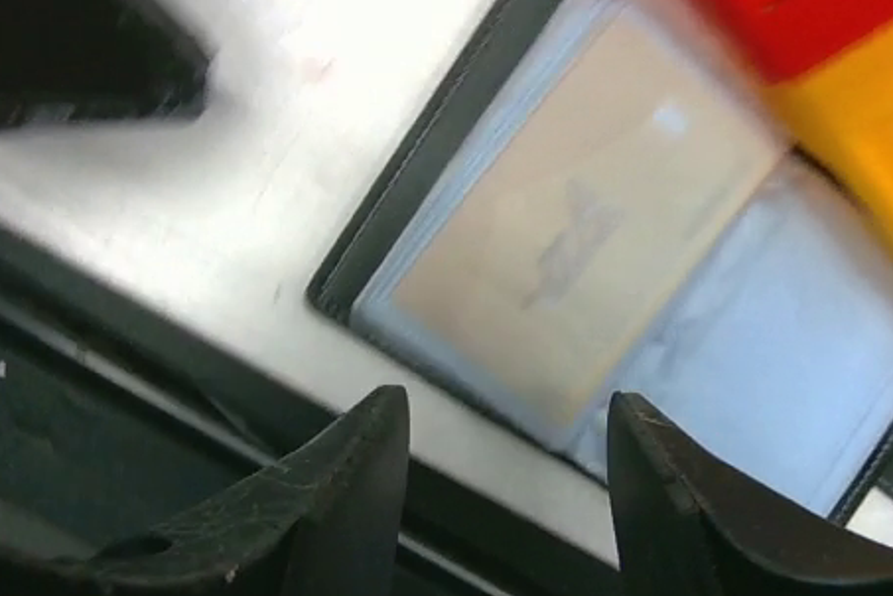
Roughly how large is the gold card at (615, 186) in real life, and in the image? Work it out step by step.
Real size ~ 9.0 cm
Endpoints: (476, 364), (703, 76)
Size in the image = sqrt((703 - 476)**2 + (364 - 76)**2) = 367 px
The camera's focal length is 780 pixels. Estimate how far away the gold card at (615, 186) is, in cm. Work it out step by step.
Depth = focal length * real size / size in the image = 780 * 9.0 / 367 = 19.1 cm
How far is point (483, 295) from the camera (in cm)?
19.0
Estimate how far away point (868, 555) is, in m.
0.070
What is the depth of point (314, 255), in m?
0.188
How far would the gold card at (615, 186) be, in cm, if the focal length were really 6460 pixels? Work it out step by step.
Depth = focal length * real size / size in the image = 6460 * 9.0 / 367 = 158.4 cm
